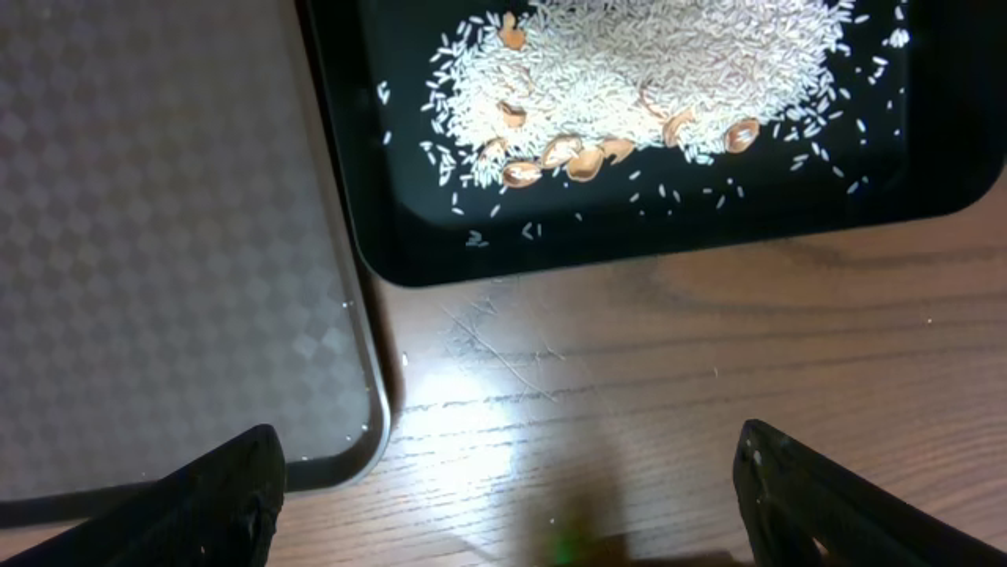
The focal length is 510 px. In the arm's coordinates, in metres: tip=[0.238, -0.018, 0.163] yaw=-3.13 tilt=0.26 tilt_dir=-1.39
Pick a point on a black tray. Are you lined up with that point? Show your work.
Black tray: at (932, 167)
Going straight down, the gripper lands at: (515, 290)
Offset right in the picture ≈ 0.198 m
Offset up in the picture ≈ 0.064 m
Picture right, in the arm's axes = (cos(yaw), sin(yaw)) = (cos(-3.13), sin(-3.13)) = (-1.000, -0.012)
Picture up, in the arm's axes = (-sin(yaw), cos(yaw)) = (0.012, -1.000)
Move = offset right × picture right + offset up × picture up = 0.198 × (-1.000, -0.012) + 0.064 × (0.012, -1.000) = (-0.197, -0.066) m
Target = tip + move = (0.238, -0.018) + (-0.197, -0.066) = (0.041, -0.084) m
Distance to move = √((-0.197)² + (-0.066)²) = 0.208 m
Lined up (within 0.02 m)? 0.208 ≥ 0.02, so no
